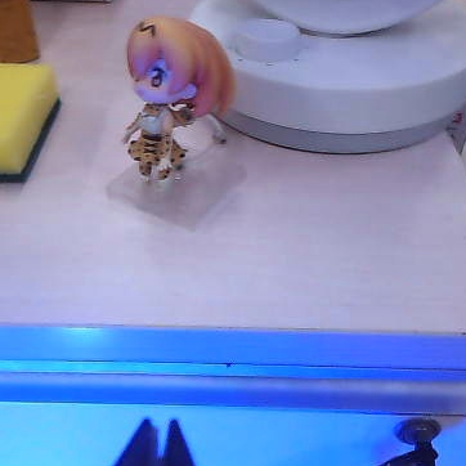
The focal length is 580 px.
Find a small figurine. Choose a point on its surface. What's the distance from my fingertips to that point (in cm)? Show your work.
Where the fingertips would meet: pixel (158, 429), depth ≈ 9.6 cm
Small figurine: pixel (182, 74), depth ≈ 28.6 cm
Forward = object depth − fingertip depth = 28.6 − 9.6 = 19.0 cm
Right of the fingertips ≈ -0.6 cm
Down from the fingertips ≈ -10.0 cm
Total distance = √(forward² + right² + down²) = √(19.0² + (-0.6)² + (-10.0)²) = 21.5 cm
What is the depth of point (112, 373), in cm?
28.1
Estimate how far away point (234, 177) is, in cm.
35.2
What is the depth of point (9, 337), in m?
0.267
